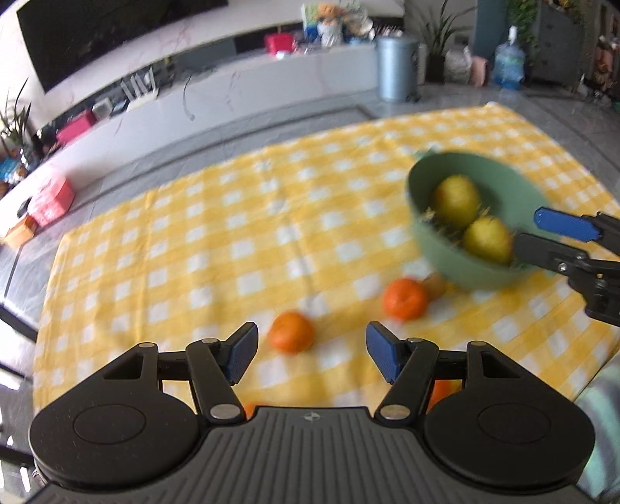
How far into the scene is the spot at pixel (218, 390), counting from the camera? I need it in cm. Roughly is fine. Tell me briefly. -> The spot at pixel (218, 390) sits 7 centimetres from the camera.
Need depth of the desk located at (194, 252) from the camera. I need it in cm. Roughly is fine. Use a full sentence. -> From the lens, the desk located at (194, 252) is about 38 centimetres away.
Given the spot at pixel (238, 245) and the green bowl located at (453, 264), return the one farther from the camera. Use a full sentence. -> In terms of distance to the camera, between the spot at pixel (238, 245) and the green bowl located at (453, 264) the larger belongs to the spot at pixel (238, 245).
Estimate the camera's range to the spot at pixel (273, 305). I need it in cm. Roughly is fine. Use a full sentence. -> Seen from the camera, the spot at pixel (273, 305) lies at a depth of 32 centimetres.
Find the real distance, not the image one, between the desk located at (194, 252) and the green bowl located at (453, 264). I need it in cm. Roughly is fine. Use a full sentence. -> From the desk located at (194, 252) to the green bowl located at (453, 264) it is 32 centimetres.
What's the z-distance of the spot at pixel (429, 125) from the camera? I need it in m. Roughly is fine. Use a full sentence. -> The spot at pixel (429, 125) appears at a camera distance of 0.53 metres.
